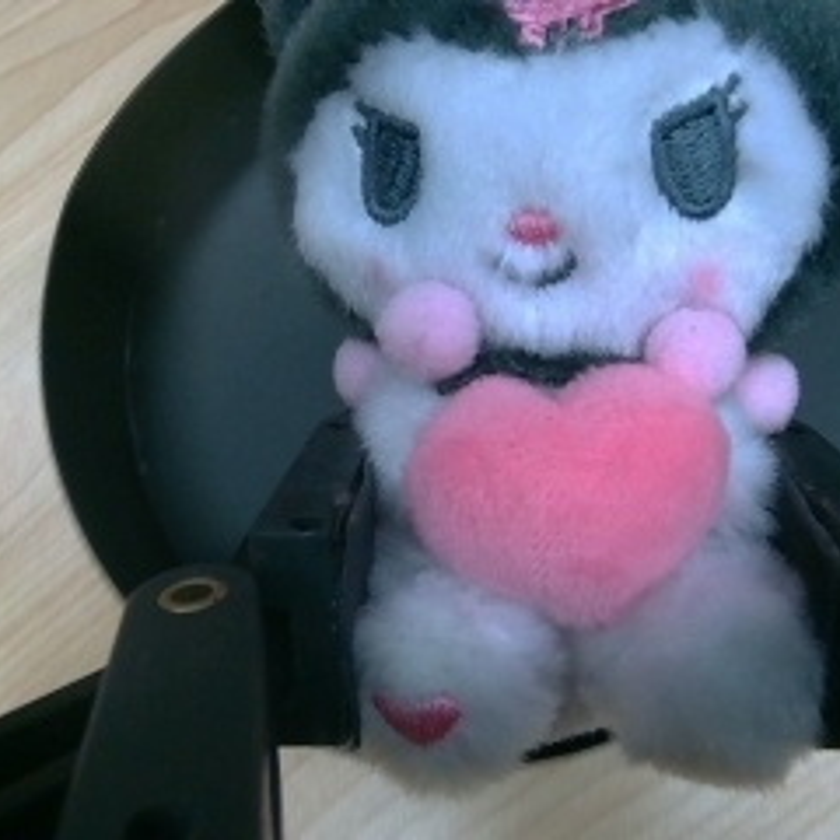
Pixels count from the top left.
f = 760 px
Input: How broad is the pink heart seen at <565, 481>?
A. 46 mm
B. 25 mm
Output: B
